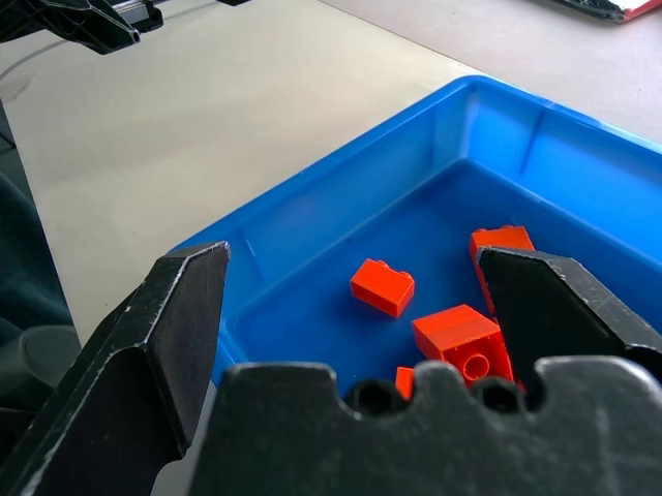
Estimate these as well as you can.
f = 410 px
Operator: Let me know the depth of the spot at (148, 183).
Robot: 13.2 inches from the camera.
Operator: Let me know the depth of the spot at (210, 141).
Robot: 14.2 inches from the camera.
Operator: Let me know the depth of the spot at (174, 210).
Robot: 12.1 inches from the camera.
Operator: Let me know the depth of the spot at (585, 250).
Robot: 8.8 inches from the camera.
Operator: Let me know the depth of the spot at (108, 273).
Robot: 10.9 inches from the camera.
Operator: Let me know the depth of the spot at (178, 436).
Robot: 2.6 inches from the camera.
